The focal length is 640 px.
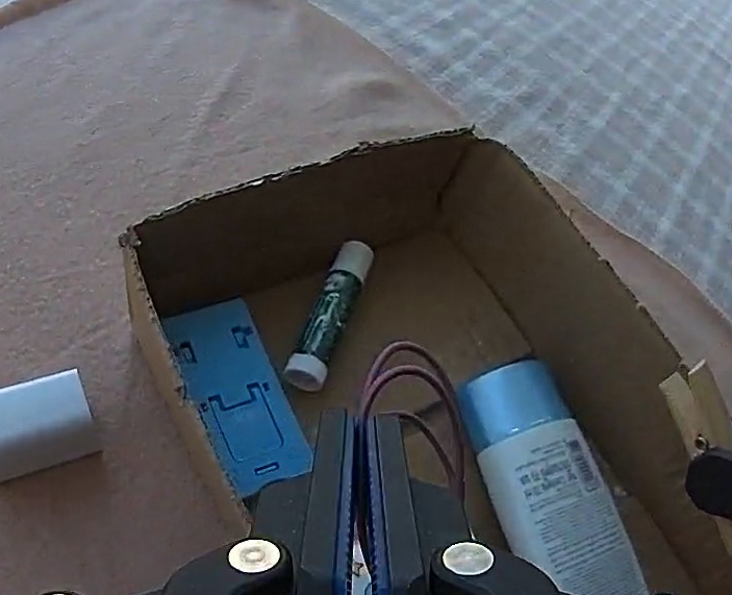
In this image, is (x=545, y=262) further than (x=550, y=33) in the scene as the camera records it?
No

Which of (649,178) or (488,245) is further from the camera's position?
(649,178)

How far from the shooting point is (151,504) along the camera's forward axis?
21.9 centimetres

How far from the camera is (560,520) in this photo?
0.22 m

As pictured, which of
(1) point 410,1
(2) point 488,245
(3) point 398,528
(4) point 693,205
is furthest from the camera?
(1) point 410,1

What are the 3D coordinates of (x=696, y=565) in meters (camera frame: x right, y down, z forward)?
(0.148, 0.122, 0.244)

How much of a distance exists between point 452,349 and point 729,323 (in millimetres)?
195

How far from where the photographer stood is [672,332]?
333 mm

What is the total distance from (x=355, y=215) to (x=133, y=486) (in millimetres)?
144

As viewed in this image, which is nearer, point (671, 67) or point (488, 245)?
point (488, 245)

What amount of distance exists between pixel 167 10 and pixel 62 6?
0.232 ft

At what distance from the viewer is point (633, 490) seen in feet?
0.87

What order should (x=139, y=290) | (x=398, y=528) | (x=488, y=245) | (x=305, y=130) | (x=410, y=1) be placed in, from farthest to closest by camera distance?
(x=410, y=1) > (x=305, y=130) > (x=488, y=245) > (x=139, y=290) > (x=398, y=528)

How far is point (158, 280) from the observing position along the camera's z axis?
9.07 inches

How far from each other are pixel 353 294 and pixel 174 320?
7.5 centimetres

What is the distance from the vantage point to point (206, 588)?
2.76 inches

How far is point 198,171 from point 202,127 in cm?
3.2

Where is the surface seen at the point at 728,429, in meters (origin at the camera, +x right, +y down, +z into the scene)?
(0.102, 0.039, 0.159)

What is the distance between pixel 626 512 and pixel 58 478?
9.26 inches

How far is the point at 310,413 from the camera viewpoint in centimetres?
24.8

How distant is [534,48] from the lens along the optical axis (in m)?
0.47

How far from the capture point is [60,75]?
1.049 ft

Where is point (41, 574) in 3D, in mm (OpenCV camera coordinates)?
(-115, 100, 193)
